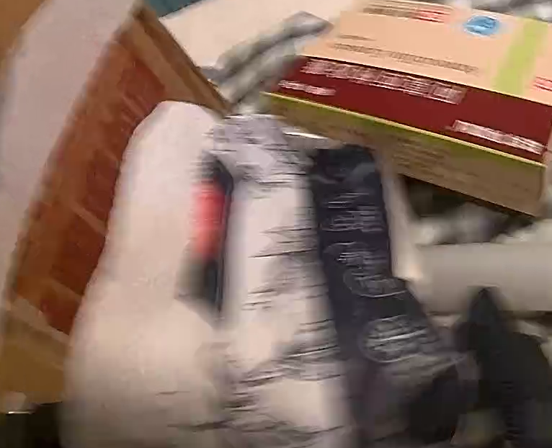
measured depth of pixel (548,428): 63 mm
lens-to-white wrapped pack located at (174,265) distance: 84 mm
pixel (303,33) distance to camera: 198 mm
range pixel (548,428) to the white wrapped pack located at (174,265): 76 mm
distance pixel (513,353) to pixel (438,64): 95 mm
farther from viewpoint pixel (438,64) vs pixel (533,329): Pixel (438,64)
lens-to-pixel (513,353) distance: 80 mm
